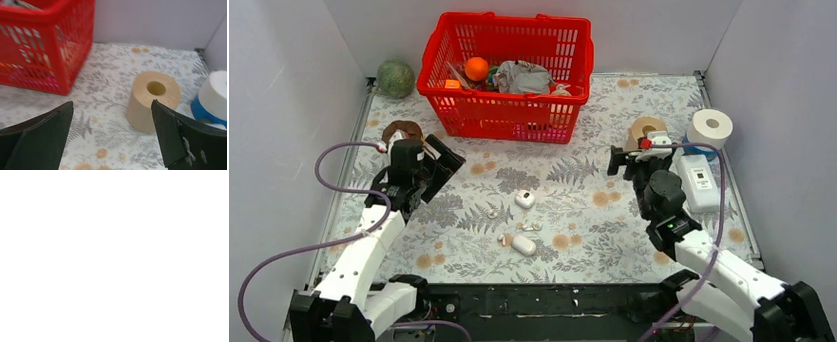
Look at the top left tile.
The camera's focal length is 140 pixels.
* **left or right the red basket at (42, 46):** left
